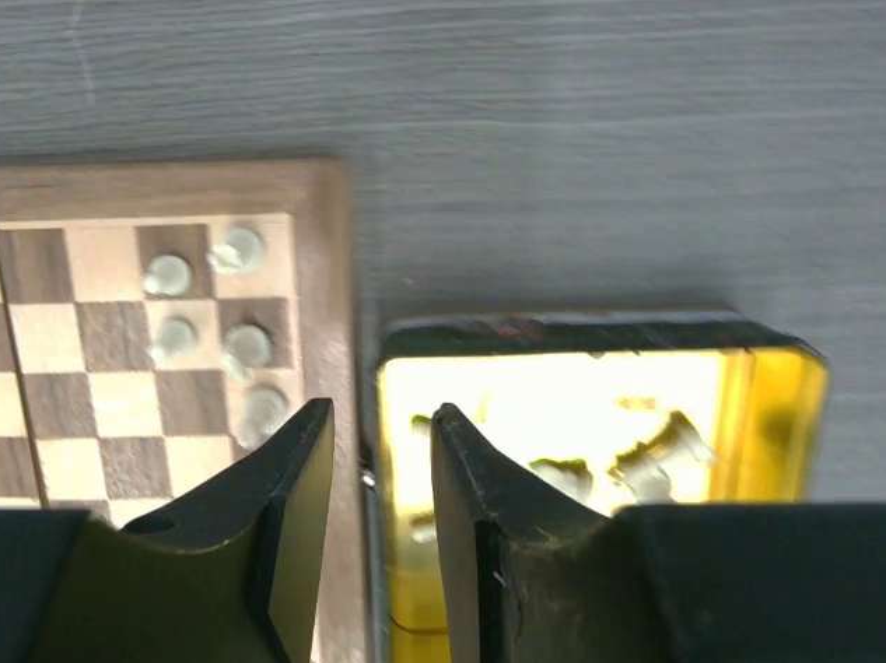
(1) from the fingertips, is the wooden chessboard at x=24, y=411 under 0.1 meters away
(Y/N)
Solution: N
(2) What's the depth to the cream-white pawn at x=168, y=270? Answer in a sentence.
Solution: It's about 0.242 meters away.
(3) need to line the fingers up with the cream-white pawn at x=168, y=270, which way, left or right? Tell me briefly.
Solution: Left, that's it.
